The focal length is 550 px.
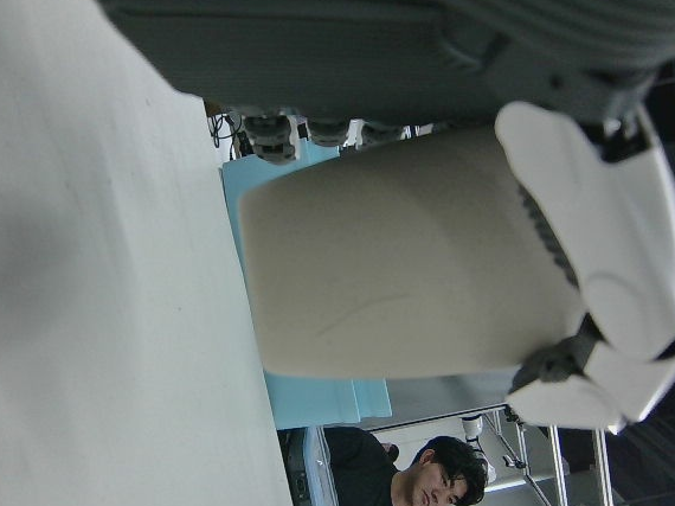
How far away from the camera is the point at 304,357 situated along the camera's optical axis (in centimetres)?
13.0

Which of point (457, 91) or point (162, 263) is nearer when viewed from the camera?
point (457, 91)

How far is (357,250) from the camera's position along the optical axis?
122 mm

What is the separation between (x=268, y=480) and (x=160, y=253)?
257mm

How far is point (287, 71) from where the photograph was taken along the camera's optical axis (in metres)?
0.085

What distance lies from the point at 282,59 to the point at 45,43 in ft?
0.574

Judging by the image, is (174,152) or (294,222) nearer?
(294,222)

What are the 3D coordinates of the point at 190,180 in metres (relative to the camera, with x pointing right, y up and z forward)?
(-0.107, 0.052, 0.395)

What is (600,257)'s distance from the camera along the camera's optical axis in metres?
0.085

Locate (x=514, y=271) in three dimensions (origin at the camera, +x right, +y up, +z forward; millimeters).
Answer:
(37, -4, 115)

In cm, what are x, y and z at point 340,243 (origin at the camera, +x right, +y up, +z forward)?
(0.1, 0.2, 12.3)

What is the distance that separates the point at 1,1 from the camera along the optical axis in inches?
7.26

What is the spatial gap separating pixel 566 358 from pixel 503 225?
0.096 ft

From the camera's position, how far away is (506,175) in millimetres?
116

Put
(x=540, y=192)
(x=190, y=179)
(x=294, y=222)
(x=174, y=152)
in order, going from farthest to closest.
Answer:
1. (x=190, y=179)
2. (x=174, y=152)
3. (x=294, y=222)
4. (x=540, y=192)

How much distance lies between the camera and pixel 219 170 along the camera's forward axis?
526 millimetres

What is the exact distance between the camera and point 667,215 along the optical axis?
0.080 m

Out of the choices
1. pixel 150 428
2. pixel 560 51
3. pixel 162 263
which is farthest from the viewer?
pixel 162 263

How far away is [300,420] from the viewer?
0.554m

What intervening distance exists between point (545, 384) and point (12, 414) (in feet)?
0.450

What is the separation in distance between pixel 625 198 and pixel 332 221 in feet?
0.204

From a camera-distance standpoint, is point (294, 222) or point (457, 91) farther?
point (294, 222)

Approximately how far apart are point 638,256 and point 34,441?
160 millimetres
